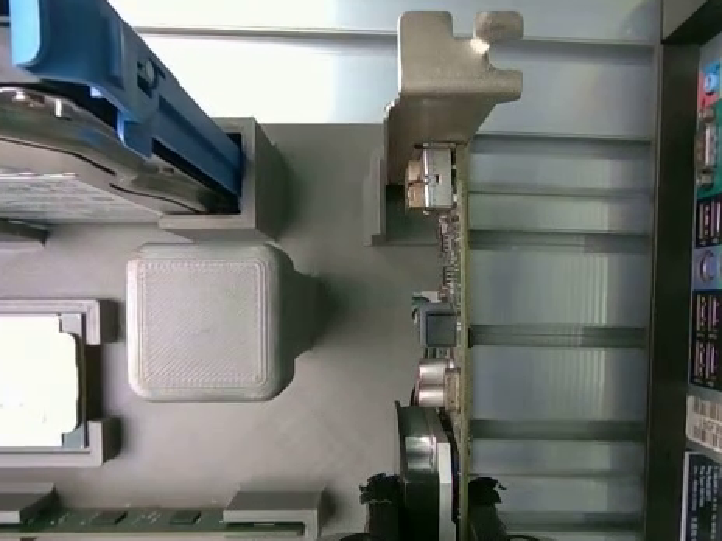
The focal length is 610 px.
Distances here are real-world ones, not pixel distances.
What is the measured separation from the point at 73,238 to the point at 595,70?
0.224 metres

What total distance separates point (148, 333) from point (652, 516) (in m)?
0.214

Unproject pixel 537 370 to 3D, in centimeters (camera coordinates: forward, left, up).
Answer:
(25.1, -7.4, -4.2)

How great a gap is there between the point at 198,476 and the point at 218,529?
3.1cm

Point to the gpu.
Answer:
[448,247]

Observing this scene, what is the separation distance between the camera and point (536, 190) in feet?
0.836

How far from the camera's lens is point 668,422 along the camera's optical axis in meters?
0.232

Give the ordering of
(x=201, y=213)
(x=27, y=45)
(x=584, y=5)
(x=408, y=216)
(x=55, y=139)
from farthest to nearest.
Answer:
(x=584, y=5) > (x=408, y=216) > (x=201, y=213) > (x=55, y=139) > (x=27, y=45)

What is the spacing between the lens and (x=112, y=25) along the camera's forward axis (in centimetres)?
11.0

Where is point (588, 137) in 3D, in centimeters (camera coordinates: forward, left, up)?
(25.3, -9.5, 5.5)

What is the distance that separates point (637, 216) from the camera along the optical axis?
252mm

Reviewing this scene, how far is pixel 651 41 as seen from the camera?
0.832 feet

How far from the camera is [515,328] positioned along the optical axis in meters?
0.253

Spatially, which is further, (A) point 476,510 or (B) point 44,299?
(B) point 44,299

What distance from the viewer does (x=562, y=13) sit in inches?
10.09

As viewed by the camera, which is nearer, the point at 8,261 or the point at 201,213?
the point at 201,213

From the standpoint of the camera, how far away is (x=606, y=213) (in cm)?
25.3
